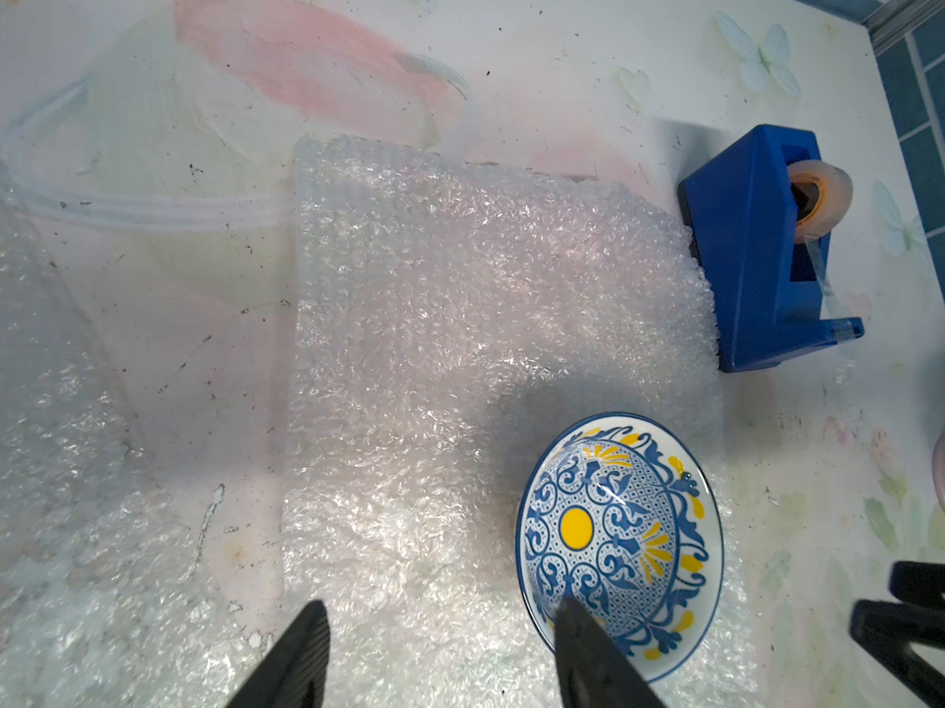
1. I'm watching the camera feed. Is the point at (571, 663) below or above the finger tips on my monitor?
Below.
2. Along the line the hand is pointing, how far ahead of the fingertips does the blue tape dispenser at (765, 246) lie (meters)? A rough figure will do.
Approximately 0.22 meters.
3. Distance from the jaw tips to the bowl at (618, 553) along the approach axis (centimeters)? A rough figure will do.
Approximately 10 centimeters.
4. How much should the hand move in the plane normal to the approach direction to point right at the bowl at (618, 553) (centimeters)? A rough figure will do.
Right 10 centimeters, down 11 centimeters.
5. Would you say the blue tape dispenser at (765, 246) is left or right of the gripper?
Right.
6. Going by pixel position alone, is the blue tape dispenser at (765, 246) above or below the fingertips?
Above.
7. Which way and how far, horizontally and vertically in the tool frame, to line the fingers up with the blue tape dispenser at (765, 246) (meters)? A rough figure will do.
Right 0.22 meters, up 0.04 meters.
